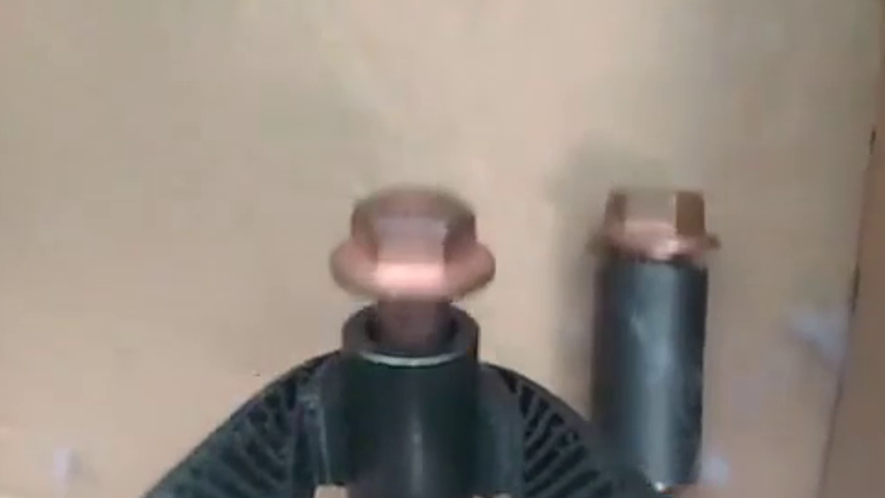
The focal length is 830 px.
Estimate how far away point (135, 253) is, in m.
0.17
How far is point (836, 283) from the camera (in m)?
0.15
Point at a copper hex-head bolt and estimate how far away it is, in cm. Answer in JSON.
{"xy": [649, 224], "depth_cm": 14.2}
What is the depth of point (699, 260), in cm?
14.3
